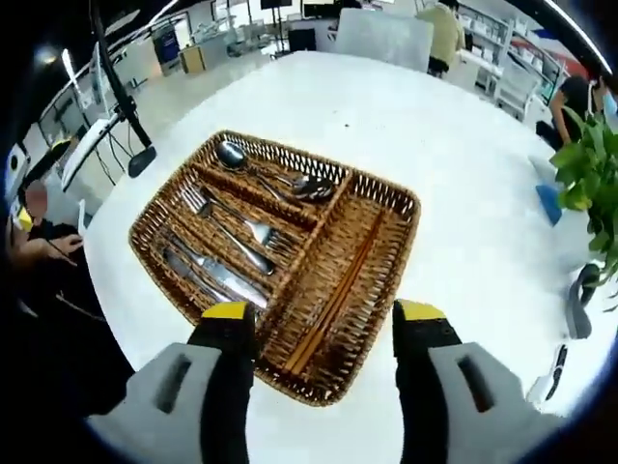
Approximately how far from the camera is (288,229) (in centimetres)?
26.0

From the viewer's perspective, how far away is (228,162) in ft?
1.03

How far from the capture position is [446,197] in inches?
11.62

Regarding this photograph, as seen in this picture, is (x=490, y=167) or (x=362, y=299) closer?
(x=362, y=299)

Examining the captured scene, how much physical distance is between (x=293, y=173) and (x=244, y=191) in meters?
0.09

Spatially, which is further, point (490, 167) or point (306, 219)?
point (490, 167)

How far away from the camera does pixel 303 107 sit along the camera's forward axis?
43.6 centimetres

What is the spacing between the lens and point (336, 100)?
1.498 ft

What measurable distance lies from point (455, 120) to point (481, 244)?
0.38m

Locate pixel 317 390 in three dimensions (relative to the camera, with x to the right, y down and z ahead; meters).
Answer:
(-0.003, 0.180, 0.153)

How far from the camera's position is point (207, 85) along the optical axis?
8.902ft

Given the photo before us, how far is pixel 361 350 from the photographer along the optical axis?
0.15 m

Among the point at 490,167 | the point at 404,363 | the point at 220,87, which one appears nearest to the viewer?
the point at 404,363

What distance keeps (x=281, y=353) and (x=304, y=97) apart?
0.54 metres

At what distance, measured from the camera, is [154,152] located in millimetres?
383

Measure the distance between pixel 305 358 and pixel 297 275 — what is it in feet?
0.30

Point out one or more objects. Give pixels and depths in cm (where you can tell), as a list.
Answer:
- white table (454, 194): 29.9 cm
- brown wicker tray (145, 220): 23.9 cm
- plant (588, 164)

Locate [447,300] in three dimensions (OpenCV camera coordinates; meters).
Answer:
(0.168, 0.111, 0.213)
